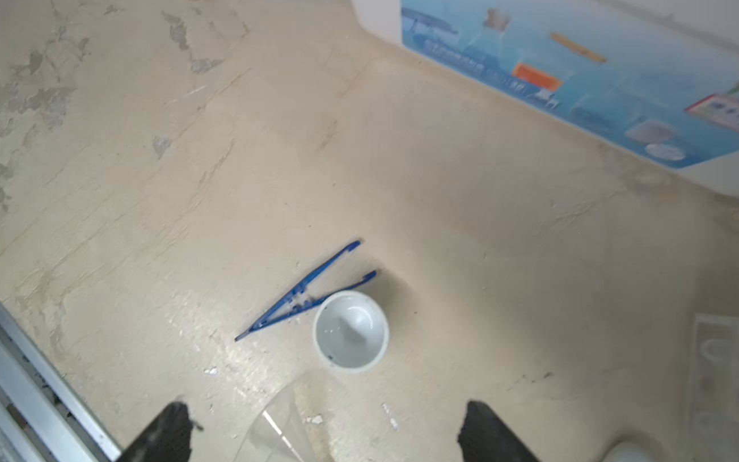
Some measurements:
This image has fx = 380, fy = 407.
- What's the z-distance of the surface at column 226, row 362 from the camera? Reply in plain English.
- Estimated at 26.8 cm.
- Estimate how far from the lens the surface at column 362, row 227 is. Reply in plain English.
- About 27.2 cm from the camera.
- The surface at column 457, row 6 and the surface at column 423, row 210: which of them is farther from the lens? Reply in plain English.
- The surface at column 423, row 210.
- What's the z-distance of the surface at column 410, row 378 from the camera? Reply in plain English.
- About 26.0 cm.
